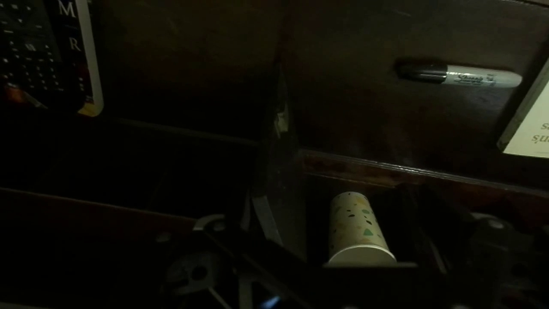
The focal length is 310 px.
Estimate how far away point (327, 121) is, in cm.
40.9
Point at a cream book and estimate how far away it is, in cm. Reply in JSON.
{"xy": [525, 137], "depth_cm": 38.5}
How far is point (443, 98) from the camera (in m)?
0.379
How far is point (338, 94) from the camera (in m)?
0.384
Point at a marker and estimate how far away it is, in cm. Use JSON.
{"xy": [444, 74], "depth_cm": 34.8}
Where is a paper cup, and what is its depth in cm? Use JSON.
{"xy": [359, 249], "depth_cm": 38.0}
